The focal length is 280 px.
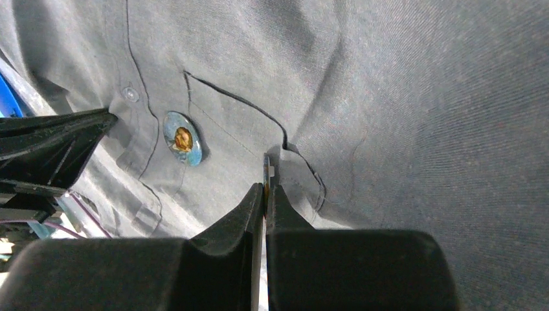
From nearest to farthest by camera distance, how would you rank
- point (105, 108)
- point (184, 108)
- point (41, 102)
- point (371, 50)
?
point (371, 50) < point (184, 108) < point (105, 108) < point (41, 102)

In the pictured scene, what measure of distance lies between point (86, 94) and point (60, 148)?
54 mm

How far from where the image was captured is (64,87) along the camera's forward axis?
0.869ft

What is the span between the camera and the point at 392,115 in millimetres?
104

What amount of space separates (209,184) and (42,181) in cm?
14.6

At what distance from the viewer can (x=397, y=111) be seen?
0.10 meters

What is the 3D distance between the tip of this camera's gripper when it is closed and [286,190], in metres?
0.01

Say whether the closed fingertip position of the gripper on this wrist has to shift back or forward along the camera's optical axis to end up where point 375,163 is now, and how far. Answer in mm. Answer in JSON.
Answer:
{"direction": "back", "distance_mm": 31}

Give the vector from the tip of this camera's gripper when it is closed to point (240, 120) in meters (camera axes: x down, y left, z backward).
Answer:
(-0.038, 0.016, -0.008)

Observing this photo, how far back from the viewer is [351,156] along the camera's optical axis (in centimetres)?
12.4

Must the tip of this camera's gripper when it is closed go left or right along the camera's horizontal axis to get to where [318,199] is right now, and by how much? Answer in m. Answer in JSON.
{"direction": "right", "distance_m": 0.026}

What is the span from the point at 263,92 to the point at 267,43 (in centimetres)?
2.5

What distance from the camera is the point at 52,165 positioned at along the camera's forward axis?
9.40 inches

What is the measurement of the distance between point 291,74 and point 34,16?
9.51 inches

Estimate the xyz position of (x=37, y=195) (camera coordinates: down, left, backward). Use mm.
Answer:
(35, 205, -235)

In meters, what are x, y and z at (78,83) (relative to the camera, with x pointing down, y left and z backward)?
(-0.064, 0.184, -0.254)

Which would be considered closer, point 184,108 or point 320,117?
point 320,117

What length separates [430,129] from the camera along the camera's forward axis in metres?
0.10

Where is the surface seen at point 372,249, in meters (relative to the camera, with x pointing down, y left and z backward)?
(0.011, -0.011, -0.033)

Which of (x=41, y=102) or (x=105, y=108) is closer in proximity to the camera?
(x=105, y=108)

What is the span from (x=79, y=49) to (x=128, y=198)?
19.2 centimetres

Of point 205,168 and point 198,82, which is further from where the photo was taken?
point 205,168

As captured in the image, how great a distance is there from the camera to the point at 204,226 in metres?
0.24

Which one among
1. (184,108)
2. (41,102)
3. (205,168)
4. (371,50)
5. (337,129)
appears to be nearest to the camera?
(371,50)

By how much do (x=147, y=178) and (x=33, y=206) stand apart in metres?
0.09

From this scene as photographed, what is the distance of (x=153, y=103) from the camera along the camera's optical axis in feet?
0.66

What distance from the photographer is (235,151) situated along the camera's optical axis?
0.17 meters
